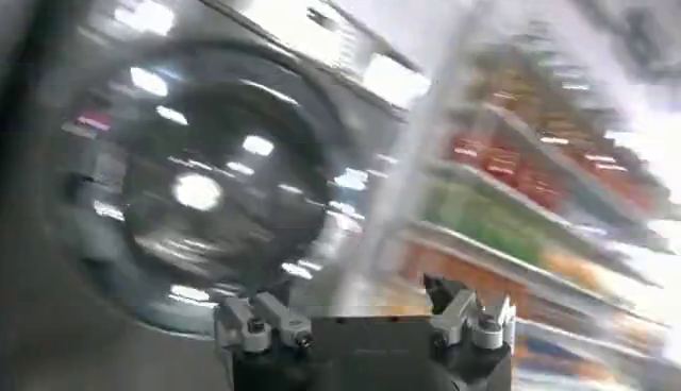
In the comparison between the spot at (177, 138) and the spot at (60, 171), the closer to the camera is the spot at (60, 171).
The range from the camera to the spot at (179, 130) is 27 inches.
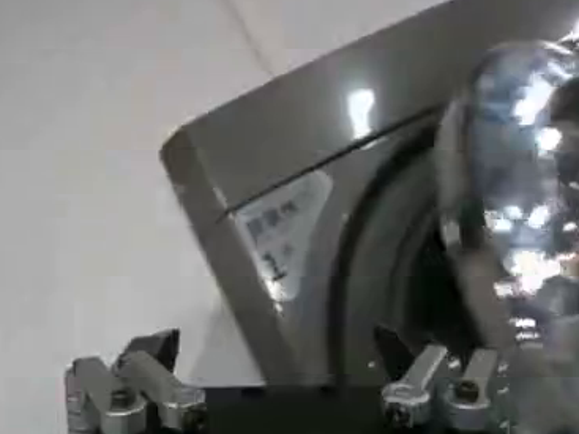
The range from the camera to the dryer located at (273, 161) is 26 inches.
